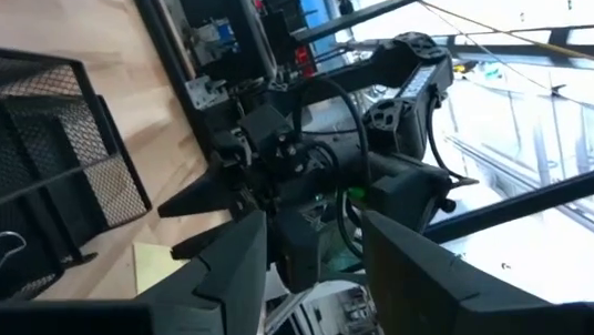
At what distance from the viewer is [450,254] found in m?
0.078

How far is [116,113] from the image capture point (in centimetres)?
38.1

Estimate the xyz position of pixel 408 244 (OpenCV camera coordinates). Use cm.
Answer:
(2.5, 1.7, 8.2)

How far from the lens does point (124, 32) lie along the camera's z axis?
18.76 inches

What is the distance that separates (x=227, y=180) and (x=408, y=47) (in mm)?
355

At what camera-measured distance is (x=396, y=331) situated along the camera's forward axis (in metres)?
0.083

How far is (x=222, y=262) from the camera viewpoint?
7.2cm

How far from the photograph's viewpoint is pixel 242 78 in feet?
2.130

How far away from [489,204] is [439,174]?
1.349 ft

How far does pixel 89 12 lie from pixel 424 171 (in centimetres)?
39.6

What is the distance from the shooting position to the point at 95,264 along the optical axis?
279mm

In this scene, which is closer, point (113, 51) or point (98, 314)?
point (98, 314)

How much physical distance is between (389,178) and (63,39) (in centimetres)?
32.7

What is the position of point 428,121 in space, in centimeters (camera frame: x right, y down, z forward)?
(13.7, -4.8, 38.1)

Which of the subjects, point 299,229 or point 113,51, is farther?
point 113,51

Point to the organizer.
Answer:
(1,151)

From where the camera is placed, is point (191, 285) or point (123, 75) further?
point (123, 75)

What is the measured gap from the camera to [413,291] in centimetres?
7.3
